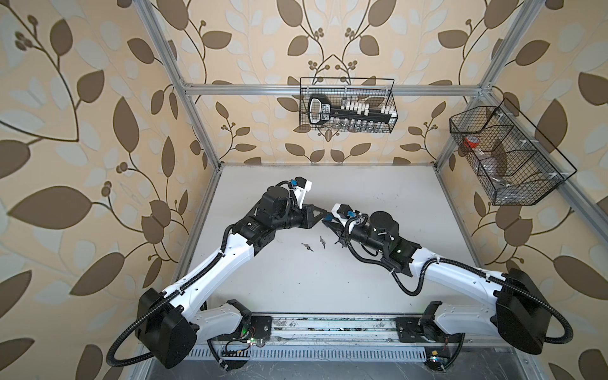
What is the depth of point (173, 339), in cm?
38.7
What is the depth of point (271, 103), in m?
1.001
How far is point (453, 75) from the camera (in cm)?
91.0
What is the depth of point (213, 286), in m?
0.461
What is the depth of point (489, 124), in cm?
86.9
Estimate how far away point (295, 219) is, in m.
0.637
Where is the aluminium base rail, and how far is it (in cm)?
(366, 337), 74.2 cm
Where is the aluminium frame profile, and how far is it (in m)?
(186, 91), 0.939 m
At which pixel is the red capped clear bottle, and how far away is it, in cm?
(472, 142), 89.4 cm
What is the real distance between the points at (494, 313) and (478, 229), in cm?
58.7
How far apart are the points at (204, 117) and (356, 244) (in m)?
0.875
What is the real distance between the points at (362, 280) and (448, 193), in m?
0.671
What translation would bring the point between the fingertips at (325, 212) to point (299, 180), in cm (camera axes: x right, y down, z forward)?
-7.8, -9.9, -5.5
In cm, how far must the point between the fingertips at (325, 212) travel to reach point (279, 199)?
20.6
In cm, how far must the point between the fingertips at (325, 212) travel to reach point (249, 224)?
25.7
